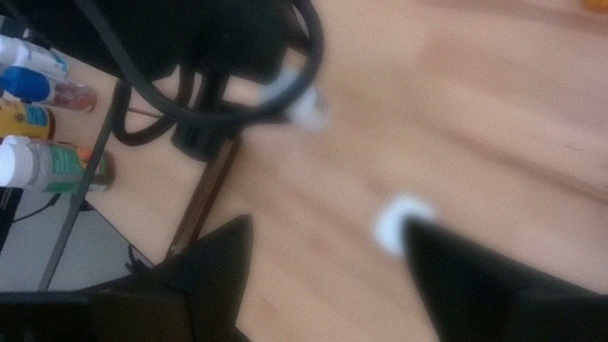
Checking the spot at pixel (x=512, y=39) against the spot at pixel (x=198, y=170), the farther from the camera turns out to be the spot at pixel (x=198, y=170).
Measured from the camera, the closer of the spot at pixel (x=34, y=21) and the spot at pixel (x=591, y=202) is the spot at pixel (x=34, y=21).
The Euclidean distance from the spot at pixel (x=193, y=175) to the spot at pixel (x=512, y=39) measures 14.7 inches.
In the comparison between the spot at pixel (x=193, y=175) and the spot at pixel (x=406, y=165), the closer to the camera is the spot at pixel (x=406, y=165).
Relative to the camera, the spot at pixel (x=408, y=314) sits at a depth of 12.5 inches.
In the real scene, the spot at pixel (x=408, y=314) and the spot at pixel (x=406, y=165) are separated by 6.1 inches, point to point.
